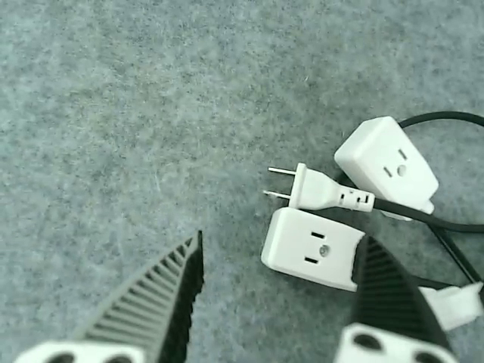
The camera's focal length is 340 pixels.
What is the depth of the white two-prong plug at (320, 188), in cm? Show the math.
Physical size ≈ 1.8 cm
Opposite edges: (311, 209), (326, 175)
Apparent size = √((326 - 311)² + (209 - 175)²) = 37 px
Depth = focal length × physical size / apparent size = 340 × 1.8 / 37 = 16.5 cm
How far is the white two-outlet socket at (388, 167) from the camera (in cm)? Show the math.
Physical size ≈ 5.8 cm
Opposite edges: (355, 130), (429, 213)
Apparent size = √((429 - 355)² + (213 - 130)²) = 111 px
Depth = focal length × physical size / apparent size = 340 × 5.8 / 111 = 17.8 cm
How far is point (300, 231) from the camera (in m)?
0.159
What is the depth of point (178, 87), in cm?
18.6
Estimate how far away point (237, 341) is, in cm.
16.6
